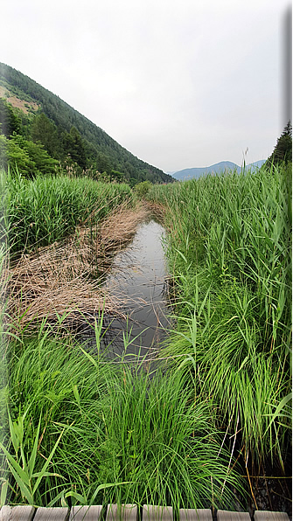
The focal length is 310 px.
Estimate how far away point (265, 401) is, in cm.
157.5
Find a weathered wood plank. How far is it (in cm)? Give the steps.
Position in the image: (270, 516)
Opposite edges: (254, 515), (288, 517)
Span in the image = √((288 - 254)² + (517 - 515)²) = 34 px
Actual span ≈ 13.0 cm
Depth = focal length · actual span / span in the image = 310 · 13.0 / 34 = 118.5 cm
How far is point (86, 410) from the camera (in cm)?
155.9
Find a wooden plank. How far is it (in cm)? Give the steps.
Position in the image: (86, 512)
Opposite edges: (69, 515), (101, 510)
Span in the image = √((101 - 69)² + (515 - 510)²) = 32 px
Actual span ≈ 13.0 cm
Depth = focal length · actual span / span in the image = 310 · 13.0 / 32 = 125.9 cm
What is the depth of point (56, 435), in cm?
148.7
